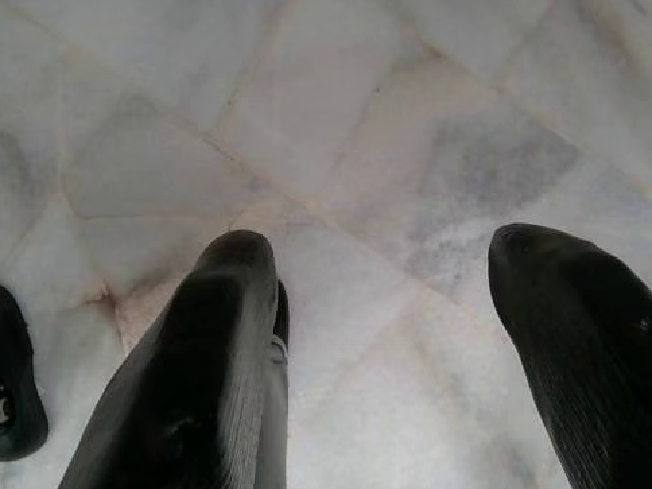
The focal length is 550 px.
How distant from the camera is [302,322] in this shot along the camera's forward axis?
646 mm

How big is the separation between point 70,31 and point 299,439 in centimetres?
55.5

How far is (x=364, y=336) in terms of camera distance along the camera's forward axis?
65.0 centimetres

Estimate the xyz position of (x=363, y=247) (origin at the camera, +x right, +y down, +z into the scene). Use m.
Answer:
(0.045, 0.003, 0.650)

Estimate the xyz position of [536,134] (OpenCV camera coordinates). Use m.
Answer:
(0.263, -0.138, 0.664)

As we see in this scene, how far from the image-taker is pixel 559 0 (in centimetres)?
66.8

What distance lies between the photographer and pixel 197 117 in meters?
0.638

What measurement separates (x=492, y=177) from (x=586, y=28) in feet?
0.761

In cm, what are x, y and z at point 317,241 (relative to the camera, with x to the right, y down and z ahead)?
(-1.0, -0.4, 64.7)

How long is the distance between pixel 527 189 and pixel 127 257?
0.489m

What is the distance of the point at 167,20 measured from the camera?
2.086 ft

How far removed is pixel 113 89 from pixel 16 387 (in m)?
0.353

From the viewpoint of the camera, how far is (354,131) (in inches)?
25.54

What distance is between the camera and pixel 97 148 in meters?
0.633

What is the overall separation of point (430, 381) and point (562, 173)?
0.996 ft

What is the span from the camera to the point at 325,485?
0.648 m

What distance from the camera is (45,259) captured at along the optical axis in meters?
0.631

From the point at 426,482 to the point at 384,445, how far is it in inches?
2.62
